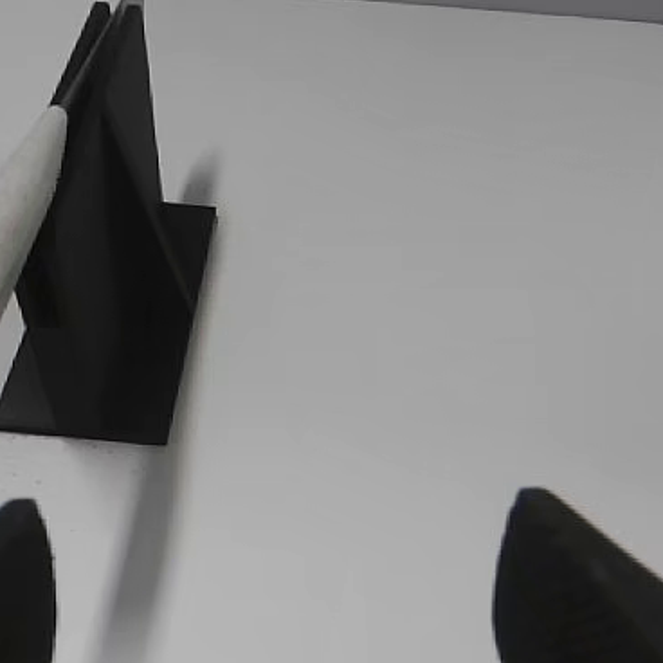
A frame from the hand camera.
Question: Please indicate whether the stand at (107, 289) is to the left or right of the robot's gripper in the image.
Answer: left

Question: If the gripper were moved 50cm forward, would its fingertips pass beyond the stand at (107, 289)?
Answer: yes

